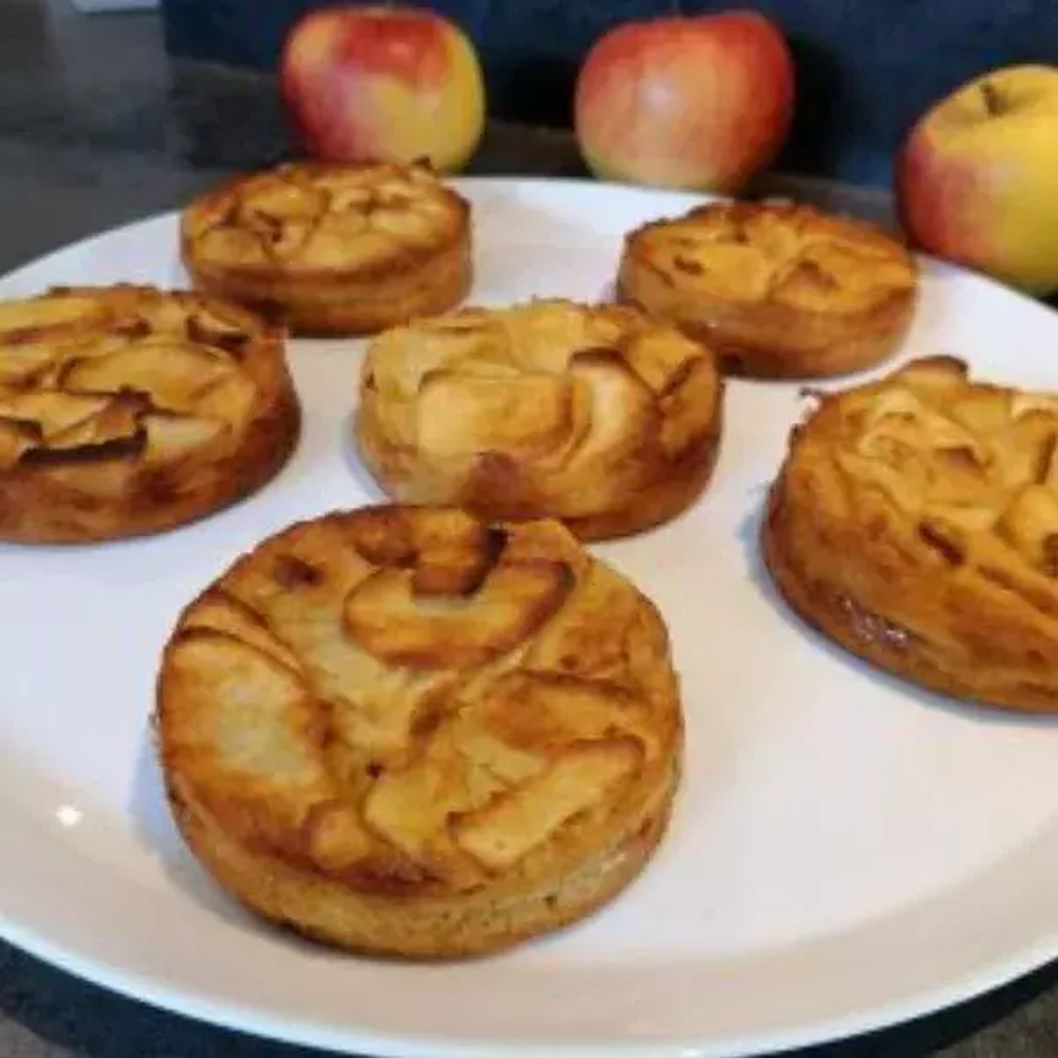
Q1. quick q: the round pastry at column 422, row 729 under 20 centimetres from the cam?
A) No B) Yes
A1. A

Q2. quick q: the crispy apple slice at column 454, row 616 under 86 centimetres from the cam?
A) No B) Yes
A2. B

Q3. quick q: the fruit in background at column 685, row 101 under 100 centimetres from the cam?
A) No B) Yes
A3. B

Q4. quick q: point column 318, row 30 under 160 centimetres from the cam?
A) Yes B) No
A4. A

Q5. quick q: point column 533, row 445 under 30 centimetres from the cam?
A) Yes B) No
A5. B

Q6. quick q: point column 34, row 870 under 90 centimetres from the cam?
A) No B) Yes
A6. B

